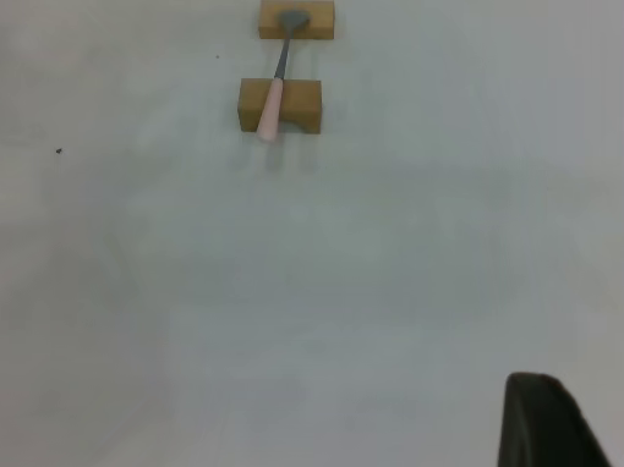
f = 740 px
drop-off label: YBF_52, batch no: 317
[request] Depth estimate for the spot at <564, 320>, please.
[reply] 0.510 meters
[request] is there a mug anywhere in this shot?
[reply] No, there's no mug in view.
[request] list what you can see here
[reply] two brown blocks, a pink-handled utensil with a grey head, a pale surface, a dark gripper part
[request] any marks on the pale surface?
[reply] Yes, it has a small dark speck toward the left.
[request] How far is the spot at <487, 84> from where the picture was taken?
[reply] 0.613 meters
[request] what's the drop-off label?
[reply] YBF_52
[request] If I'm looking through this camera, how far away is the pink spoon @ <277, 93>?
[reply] 0.552 meters
